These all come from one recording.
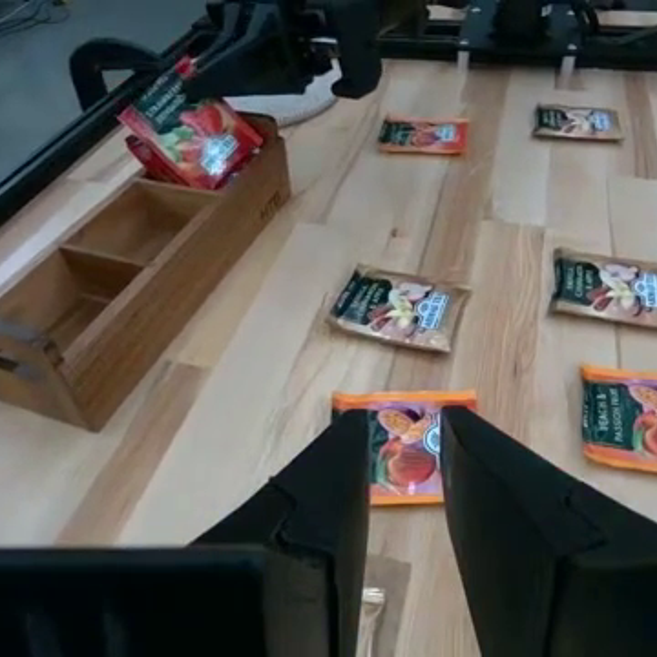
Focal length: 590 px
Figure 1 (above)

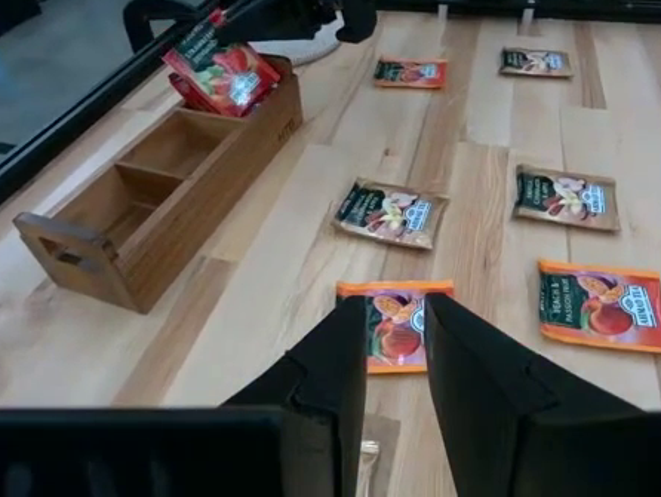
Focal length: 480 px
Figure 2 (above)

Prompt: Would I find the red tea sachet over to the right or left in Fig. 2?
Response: left

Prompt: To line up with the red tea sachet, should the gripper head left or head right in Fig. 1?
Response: left

